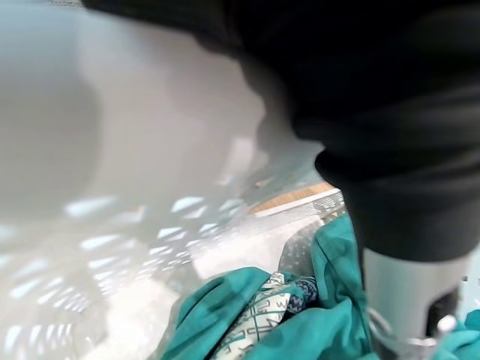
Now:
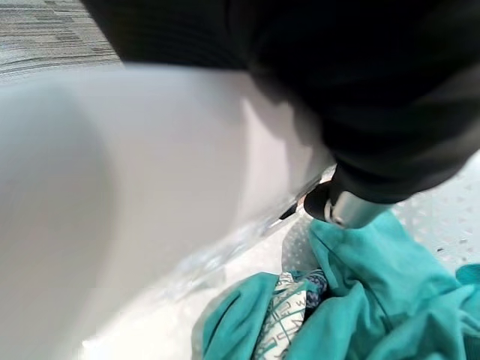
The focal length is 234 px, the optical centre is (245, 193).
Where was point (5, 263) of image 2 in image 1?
out of view
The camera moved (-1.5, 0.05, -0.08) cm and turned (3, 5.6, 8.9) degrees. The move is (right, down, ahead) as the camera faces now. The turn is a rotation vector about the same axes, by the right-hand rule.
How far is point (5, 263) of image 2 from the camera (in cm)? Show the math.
Same point in image 1: out of view, so can't triangulate
Depth by eye ≈ 4.2 cm
